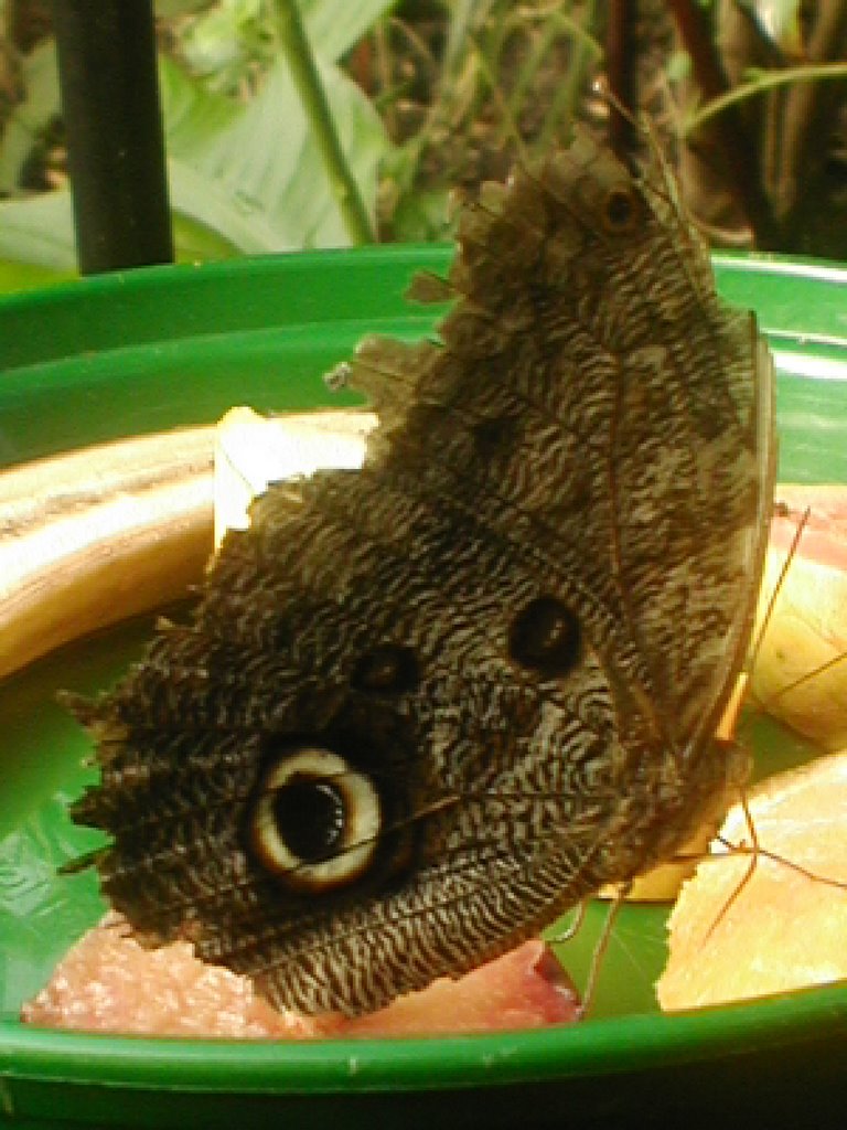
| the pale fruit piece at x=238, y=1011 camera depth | 34.8 cm. |
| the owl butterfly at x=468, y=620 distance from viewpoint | 33.5 cm. |
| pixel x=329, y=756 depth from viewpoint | 33.3 cm. |
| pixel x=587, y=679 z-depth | 33.8 cm. |
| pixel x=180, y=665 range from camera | 32.4 cm. |
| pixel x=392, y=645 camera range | 33.3 cm. |
